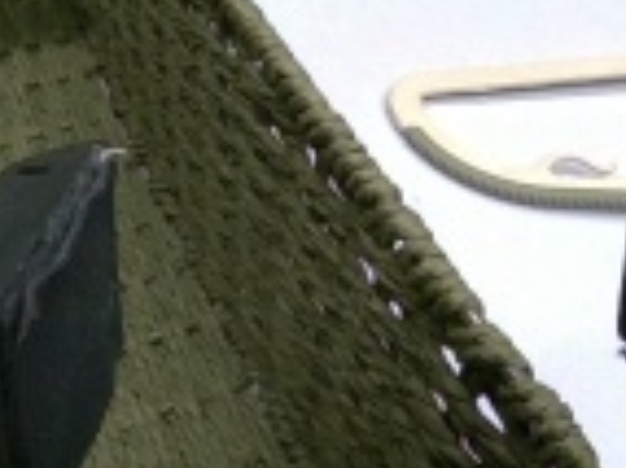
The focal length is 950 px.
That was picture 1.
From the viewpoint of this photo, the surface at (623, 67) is 38 cm away.
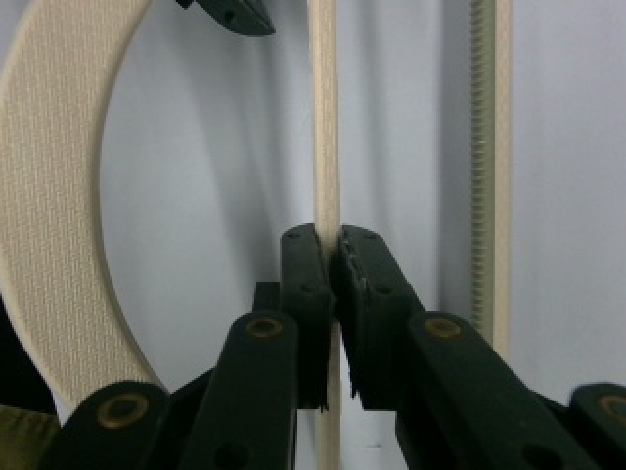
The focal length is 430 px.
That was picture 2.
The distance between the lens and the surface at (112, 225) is 15 cm.
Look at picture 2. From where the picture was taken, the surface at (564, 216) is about 13 cm away.
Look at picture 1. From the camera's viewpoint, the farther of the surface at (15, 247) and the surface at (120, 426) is the surface at (120, 426).
